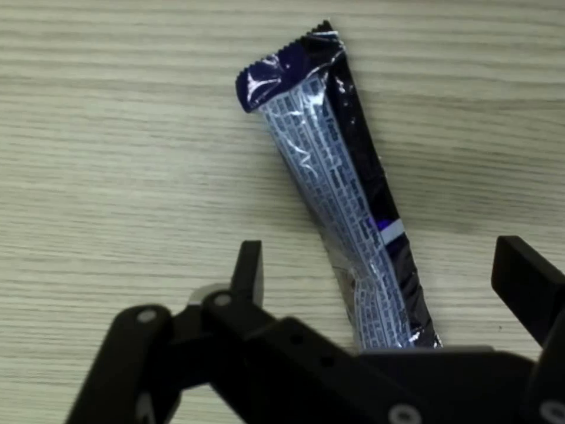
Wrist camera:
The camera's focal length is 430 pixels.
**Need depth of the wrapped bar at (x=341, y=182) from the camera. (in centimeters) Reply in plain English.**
Approximately 16.5 cm.

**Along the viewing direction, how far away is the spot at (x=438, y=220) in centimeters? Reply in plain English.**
Approximately 19.1 cm.

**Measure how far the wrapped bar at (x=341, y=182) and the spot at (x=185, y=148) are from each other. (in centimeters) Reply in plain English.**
It comes to 7.3 cm.

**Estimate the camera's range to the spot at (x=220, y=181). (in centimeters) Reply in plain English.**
Approximately 19.5 cm.

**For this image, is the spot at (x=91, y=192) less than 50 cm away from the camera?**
yes

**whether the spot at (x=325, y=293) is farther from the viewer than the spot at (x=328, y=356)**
yes

